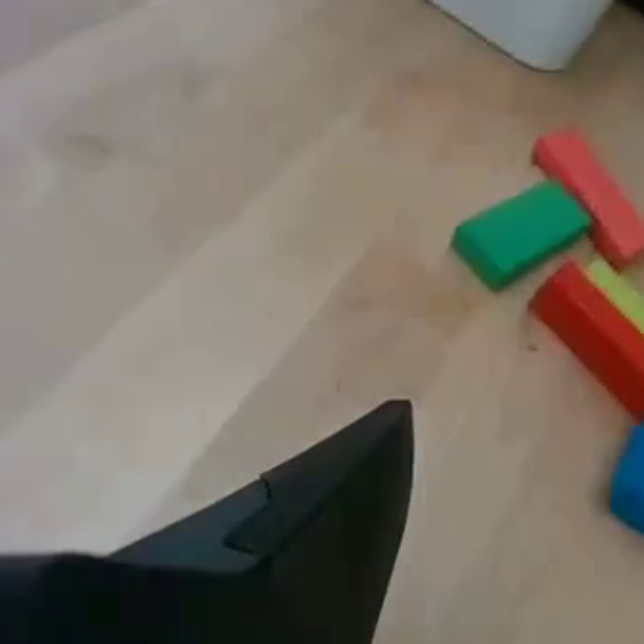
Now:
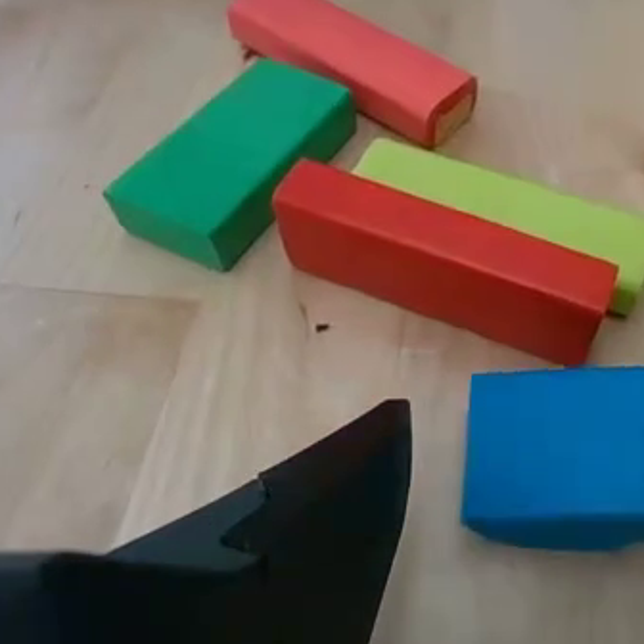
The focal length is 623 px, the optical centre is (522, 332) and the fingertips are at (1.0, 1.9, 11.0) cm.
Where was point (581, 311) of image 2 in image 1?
out of view
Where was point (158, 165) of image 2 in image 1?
[488, 222]
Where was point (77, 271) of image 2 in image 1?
[422, 258]
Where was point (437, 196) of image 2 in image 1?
[619, 308]
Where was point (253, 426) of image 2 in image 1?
[487, 389]
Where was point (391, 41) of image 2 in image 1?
[623, 202]
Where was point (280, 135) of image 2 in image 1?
[549, 231]
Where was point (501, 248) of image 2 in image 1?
out of view
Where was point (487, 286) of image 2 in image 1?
[631, 371]
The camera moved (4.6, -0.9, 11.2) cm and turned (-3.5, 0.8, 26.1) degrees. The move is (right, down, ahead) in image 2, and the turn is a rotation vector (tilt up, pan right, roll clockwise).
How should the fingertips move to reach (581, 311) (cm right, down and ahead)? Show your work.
Same point in image 1: out of view, so can't triangulate
Depth ~ 12.9 cm
Right of the camera = (x - centre x) * depth / focal length = (581 - 522) * 12.9 / 623 = 1.2 cm
Down from the camera = (y - centre y) * depth / focal length = (311 - 332) * 12.9 / 623 = -0.4 cm
Offset = (right, down, depth) - fingertips = (1.2, -0.4, 12.9) - (1.0, 1.9, 11.0) = (0.2, -2.3, 1.9) cm
Would the fingertips close on that exact spot? no
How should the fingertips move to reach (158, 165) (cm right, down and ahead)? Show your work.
Same point in image 1: (488, 222)
Lens distortion: small
Without the rotation = (488, 222) rotated by (3.5, -0.8, -26.1) degrees = (425, 212)
Parallax in x = 425 - 158 = 267 px
Pixels from centre = 425 - 522 = -97 px
Depth = (focal length * move right - pixels from centre * move ahead) / parallax = (623 * 4.6 - (-97) * 11.2) / 267 = (2865.8 - (-1086.4)) / 267 = 3952.2 / 267 = 14.8 cm
Right of the camera ~ -8.8 cm
Down from the camera ~ -4.0 cm
Offset = (right, down, depth) - fingertips = (-8.8, -4.0, 14.8) - (1.0, 1.9, 11.0) = (-9.8, -5.9, 3.8) cm
Would the fingertips close on that exact spot? no
